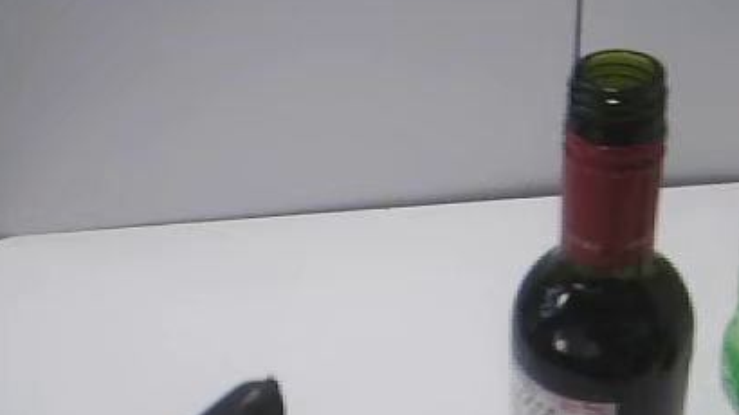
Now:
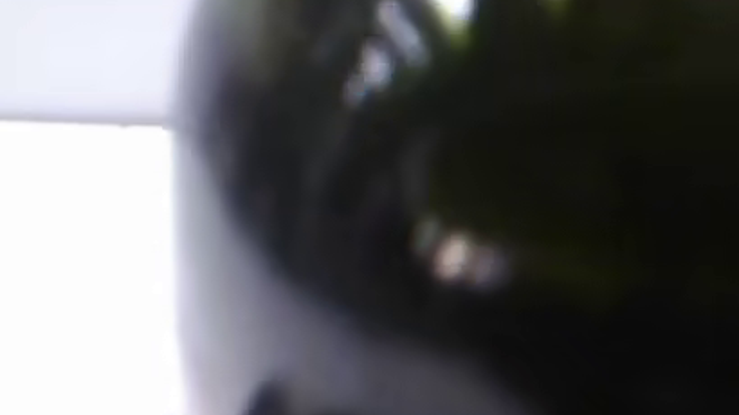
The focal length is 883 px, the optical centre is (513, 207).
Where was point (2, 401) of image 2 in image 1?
[404, 362]
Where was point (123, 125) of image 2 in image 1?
[403, 217]
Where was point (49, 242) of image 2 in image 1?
[396, 289]
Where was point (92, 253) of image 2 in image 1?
[416, 293]
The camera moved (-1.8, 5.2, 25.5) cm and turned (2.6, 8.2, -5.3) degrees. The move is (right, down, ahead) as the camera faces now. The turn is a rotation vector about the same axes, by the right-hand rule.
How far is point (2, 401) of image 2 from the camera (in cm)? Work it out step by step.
In image 1: (404, 362)
Lens distortion: small
Corrected for the turn = (404, 362) rotated by (-2.6, -8.2, 5.3) degrees = (255, 392)
Disparity in x = 255 - 2 = 253 px
Pixels from centre = 255 - 513 = -258 px
Depth = (focal length * move right - pixels from centre * move ahead) / disparity = (883 * (-1.8) - (-258) * 25.5) / 253 = (-1589.4 - (-6579)) / 253 = 4989.6 / 253 = 19.7 cm
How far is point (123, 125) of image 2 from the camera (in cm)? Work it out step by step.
In image 1: (403, 217)
Lens distortion: small
Corrected for the turn = (403, 217) rotated by (-2.6, -8.2, 5.3) degrees = (269, 242)
Disparity in x = 269 - 123 = 146 px
Pixels from centre = 269 - 513 = -244 px
Depth = (focal length * move right - pixels from centre * move ahead) / disparity = (883 * (-1.8) - (-244) * 25.5) / 146 = (-1589.4 - (-6222)) / 146 = 4632.6 / 146 = 31.7 cm
